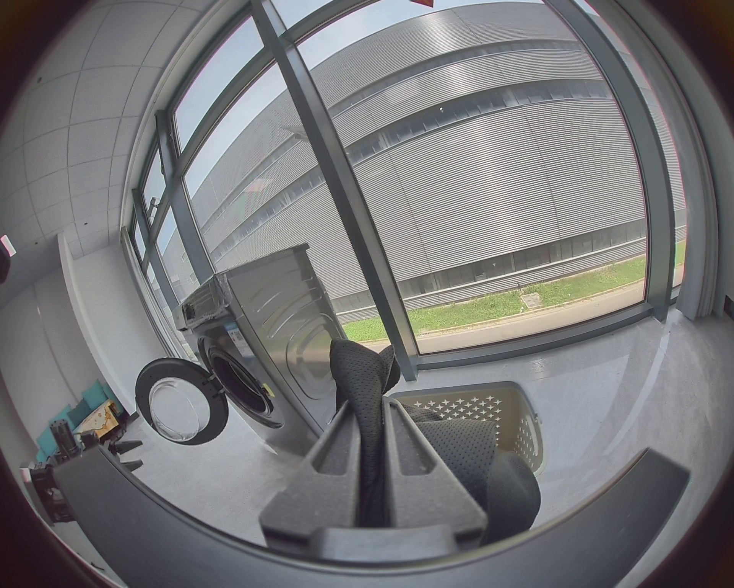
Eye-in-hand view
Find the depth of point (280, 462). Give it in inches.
28.3 in from the camera.

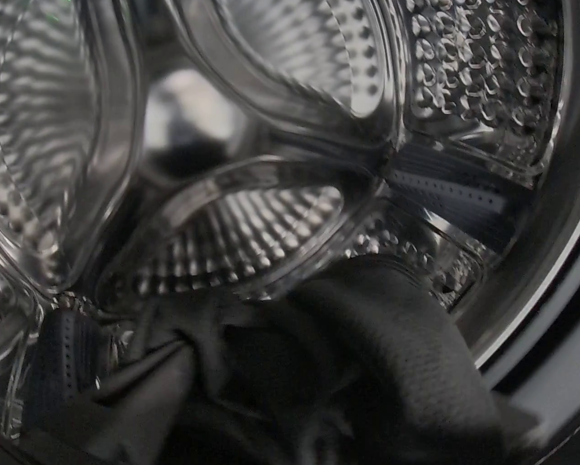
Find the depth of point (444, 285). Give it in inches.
8.6 in from the camera.

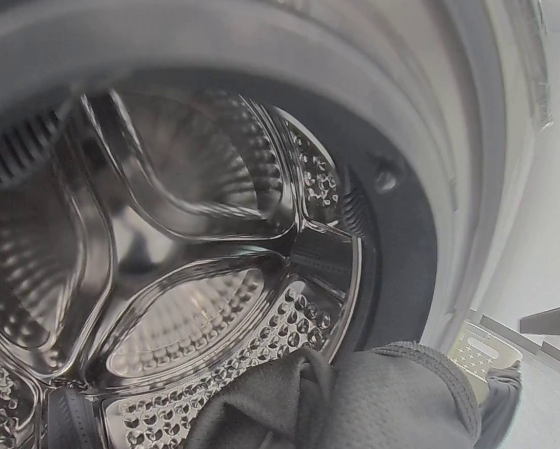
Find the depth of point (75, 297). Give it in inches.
10.8 in from the camera.

